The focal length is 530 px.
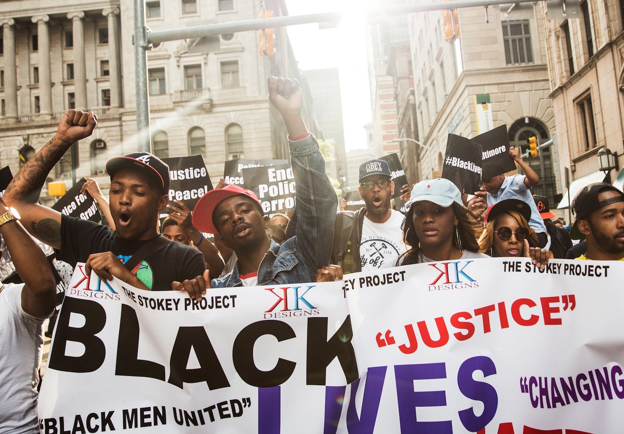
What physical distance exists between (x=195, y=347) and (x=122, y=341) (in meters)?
0.34

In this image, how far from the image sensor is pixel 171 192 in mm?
6852

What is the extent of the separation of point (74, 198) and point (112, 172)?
298 centimetres

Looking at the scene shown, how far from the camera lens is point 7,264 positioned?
13.8 feet

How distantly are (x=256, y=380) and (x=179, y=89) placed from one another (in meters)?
40.7

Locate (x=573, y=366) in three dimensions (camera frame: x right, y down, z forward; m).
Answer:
(1.26, 0.72, 2.53)

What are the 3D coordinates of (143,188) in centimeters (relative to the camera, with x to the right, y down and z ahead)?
(-88, -15, 284)

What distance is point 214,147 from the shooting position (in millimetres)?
40283

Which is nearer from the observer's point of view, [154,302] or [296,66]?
[154,302]

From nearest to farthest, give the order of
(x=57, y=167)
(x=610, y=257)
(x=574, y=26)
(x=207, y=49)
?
(x=610, y=257)
(x=207, y=49)
(x=574, y=26)
(x=57, y=167)

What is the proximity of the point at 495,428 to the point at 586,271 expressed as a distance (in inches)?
36.2

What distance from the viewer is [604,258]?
3.03 meters

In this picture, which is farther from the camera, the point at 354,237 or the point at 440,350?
the point at 354,237

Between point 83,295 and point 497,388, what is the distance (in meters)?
2.01

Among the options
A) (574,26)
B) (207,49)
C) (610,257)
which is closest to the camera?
(610,257)

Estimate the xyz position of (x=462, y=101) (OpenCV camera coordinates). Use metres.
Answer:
(8.31, -6.39, 29.26)

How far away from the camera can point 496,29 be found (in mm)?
28237

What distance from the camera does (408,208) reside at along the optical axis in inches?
151

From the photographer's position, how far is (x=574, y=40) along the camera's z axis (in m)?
20.8

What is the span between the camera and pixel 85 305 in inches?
101

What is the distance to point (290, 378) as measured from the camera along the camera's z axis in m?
2.52

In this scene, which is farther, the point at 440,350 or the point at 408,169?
the point at 408,169

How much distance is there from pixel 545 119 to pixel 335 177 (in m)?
50.1
